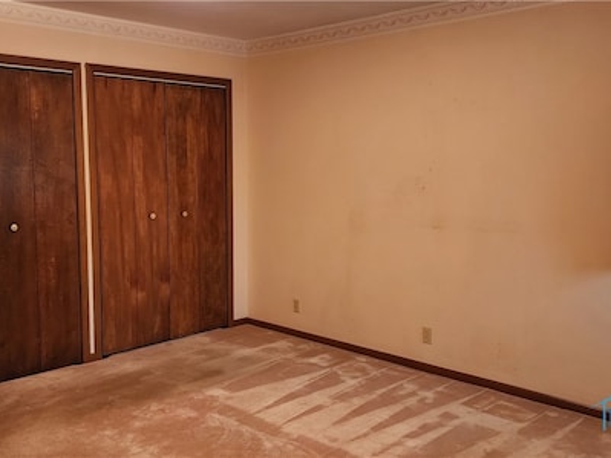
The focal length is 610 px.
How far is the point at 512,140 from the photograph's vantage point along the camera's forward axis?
3.50 meters

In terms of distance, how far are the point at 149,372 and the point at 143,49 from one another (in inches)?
86.3

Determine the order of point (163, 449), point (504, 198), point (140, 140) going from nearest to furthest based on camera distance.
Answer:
point (163, 449)
point (504, 198)
point (140, 140)

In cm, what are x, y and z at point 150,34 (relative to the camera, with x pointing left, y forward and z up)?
(108, 418, 135)

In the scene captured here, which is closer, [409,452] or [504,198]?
[409,452]

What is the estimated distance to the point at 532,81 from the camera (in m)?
3.41

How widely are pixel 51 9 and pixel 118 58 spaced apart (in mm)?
538

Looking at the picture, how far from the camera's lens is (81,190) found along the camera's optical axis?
3.92 metres

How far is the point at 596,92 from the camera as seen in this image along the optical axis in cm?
318

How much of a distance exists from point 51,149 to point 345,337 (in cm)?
239

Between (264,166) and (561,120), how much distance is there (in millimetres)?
2297

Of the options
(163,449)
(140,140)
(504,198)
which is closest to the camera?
(163,449)

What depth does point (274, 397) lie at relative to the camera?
349 cm

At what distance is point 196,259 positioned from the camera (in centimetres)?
472

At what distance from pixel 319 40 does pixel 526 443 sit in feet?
9.48

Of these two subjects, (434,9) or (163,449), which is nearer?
(163,449)

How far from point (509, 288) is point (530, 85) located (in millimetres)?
1144

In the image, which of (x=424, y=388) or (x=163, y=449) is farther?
(x=424, y=388)

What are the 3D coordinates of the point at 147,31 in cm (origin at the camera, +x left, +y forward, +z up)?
(109, 415, 136)

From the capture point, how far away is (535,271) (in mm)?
3478

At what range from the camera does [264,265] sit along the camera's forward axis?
4.98 m

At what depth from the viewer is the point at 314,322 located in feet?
15.3

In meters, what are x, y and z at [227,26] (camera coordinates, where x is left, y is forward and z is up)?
(0.55, 4.23, 1.41)
